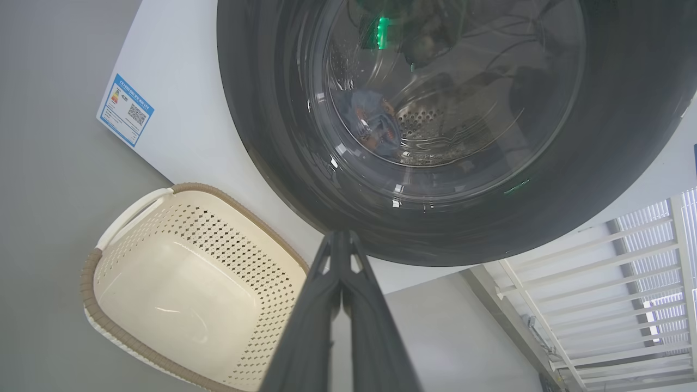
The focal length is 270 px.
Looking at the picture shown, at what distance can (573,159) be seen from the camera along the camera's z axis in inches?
11.07

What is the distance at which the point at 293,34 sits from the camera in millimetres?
273

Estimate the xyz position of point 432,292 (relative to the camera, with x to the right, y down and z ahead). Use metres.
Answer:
(0.340, 0.418, 1.079)

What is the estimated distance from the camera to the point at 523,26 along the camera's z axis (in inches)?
9.81

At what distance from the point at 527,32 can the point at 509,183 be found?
0.162m

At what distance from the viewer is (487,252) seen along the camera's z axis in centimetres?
35.0

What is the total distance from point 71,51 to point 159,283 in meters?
0.451

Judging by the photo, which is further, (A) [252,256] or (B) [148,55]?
(A) [252,256]

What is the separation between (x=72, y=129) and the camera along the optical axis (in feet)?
1.298

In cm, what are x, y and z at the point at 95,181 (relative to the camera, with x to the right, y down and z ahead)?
(-39.4, -1.6, 39.1)

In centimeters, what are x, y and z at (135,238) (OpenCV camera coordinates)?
(-29.7, 6.6, 35.7)

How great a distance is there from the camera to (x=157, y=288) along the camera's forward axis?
1.282 feet

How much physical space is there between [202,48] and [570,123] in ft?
1.384

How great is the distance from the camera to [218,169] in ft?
1.362

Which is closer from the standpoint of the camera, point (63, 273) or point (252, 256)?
point (63, 273)

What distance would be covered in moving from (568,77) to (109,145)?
2.129ft

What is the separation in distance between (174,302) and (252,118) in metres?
0.314

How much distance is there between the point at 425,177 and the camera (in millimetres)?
367

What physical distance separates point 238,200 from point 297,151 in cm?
17.9

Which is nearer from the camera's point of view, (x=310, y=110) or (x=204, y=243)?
(x=310, y=110)

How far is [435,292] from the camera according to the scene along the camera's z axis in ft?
3.619
